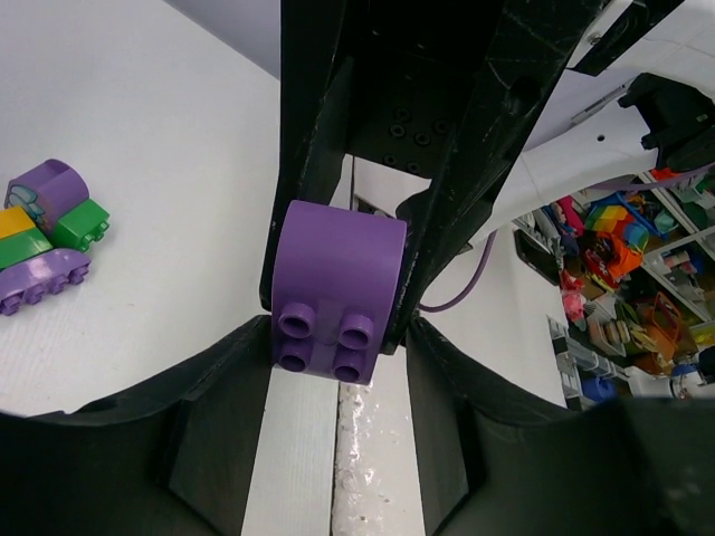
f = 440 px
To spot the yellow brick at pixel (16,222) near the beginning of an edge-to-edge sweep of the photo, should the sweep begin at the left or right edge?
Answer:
Left.
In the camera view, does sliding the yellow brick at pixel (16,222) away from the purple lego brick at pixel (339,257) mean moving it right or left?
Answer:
Left.
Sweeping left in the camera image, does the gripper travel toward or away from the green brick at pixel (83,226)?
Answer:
Toward.
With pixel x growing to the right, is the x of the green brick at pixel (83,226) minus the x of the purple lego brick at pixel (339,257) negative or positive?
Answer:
Negative.
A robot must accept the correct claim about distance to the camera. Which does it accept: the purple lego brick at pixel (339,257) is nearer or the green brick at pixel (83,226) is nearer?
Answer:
The purple lego brick is nearer.
